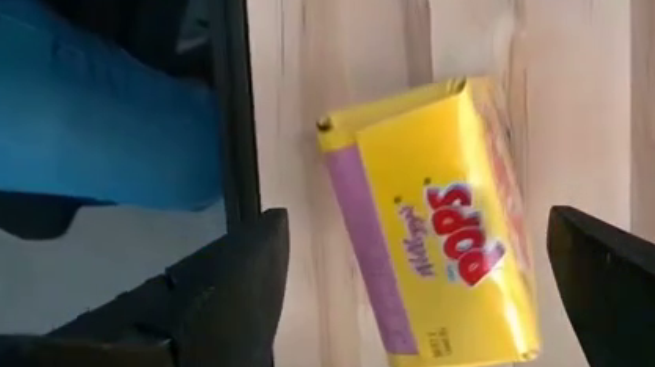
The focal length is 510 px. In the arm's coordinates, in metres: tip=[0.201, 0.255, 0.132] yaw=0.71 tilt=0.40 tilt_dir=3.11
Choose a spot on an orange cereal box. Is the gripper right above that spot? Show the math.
Orange cereal box: at (413, 146)
Spot straight below the gripper: (437, 210)
Gap right in the picture ≈ -0.007 m
Gap up in the picture ≈ 0.015 m
Picture right, in the arm's axes = (cos(yaw), sin(yaw)) = (cos(0.71), sin(0.71)) = (0.758, 0.652)
Picture up, in the arm's axes = (-sin(yaw), cos(yaw)) = (-0.652, 0.758)
Move = gap right × picture right + gap up × picture up = -0.007 × (0.758, 0.652) + 0.015 × (-0.652, 0.758) = (-0.015, 0.007) m
New position = tip + move = (0.201, 0.255) + (-0.015, 0.007) = (0.186, 0.262) m
Distance to move = √((-0.015)² + 0.007²) = 0.017 m
Lined up (within 0.02 m)? 0.017 < 0.02, so yes
